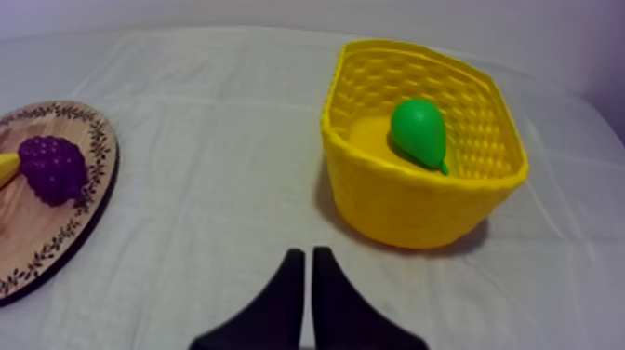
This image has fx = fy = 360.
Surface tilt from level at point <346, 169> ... 78 deg
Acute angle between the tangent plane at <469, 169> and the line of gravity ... 14 deg
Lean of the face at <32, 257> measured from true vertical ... 81 deg
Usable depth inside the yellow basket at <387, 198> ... 99 mm
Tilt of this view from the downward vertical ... 44 deg
